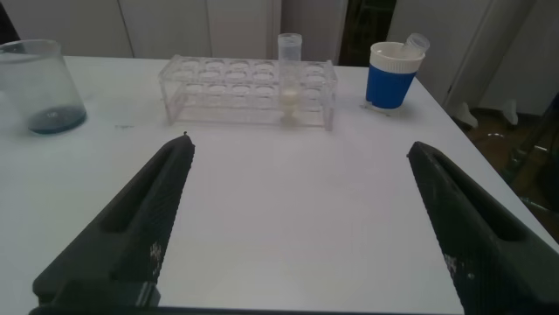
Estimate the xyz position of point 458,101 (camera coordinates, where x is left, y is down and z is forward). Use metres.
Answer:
(-1.061, -0.348, 1.646)

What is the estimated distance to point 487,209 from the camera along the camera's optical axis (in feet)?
0.278

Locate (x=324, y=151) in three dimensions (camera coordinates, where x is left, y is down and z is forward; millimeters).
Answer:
(-62, -12, 374)

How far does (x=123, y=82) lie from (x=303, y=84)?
34.6cm

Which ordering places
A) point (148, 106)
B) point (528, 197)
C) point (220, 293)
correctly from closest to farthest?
1. point (220, 293)
2. point (148, 106)
3. point (528, 197)

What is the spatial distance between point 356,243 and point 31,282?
28.0 cm

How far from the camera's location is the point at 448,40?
139.0 cm

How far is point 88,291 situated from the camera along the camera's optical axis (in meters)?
0.061

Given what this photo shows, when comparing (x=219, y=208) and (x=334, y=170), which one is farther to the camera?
(x=334, y=170)

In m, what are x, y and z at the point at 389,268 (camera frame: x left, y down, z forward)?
(-0.099, 0.095, 0.250)

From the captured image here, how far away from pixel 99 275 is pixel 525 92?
7.654ft

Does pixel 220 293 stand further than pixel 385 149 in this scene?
No

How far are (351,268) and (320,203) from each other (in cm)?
7.7

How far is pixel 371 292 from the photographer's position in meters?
0.233

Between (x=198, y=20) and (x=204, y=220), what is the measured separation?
1.245 meters

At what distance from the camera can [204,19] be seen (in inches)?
50.12

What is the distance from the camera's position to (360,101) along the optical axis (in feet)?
1.580

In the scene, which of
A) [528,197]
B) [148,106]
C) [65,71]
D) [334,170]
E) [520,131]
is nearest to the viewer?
[334,170]

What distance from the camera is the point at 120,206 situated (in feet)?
0.269

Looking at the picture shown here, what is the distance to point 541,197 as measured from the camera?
4.163 ft

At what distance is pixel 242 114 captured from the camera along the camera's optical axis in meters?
0.420

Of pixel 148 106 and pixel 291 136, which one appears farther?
pixel 148 106
